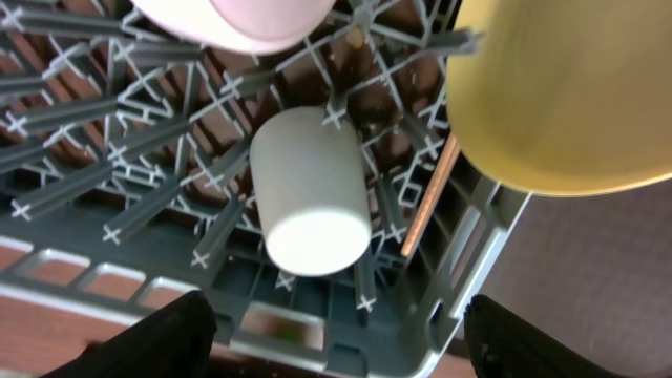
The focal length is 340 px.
Operator: Is the spot at column 244, row 329 or is the grey dish rack seen at column 105, row 200 the farther one from the camera?
Robot: The grey dish rack seen at column 105, row 200.
Operator: Is the spot at column 210, row 41 or is the spot at column 546, row 252 the farther one from the camera?
Robot: The spot at column 546, row 252.
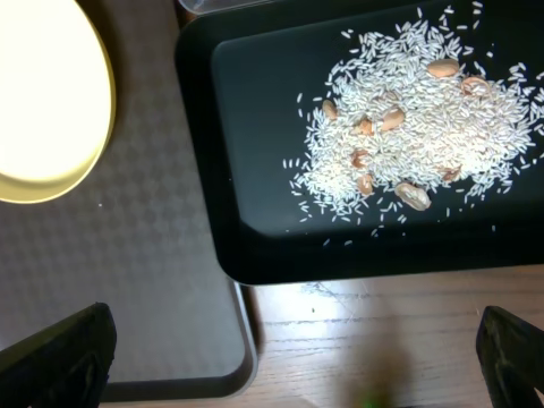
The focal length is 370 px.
Operator: Is the black tray seen at column 251, row 170 or is the spot at column 53, row 353 the farther one from the camera?
Robot: The black tray seen at column 251, row 170.
Operator: Is the spot at column 203, row 176 or is the spot at column 322, row 349 the farther one from the camera?
Robot: The spot at column 322, row 349.
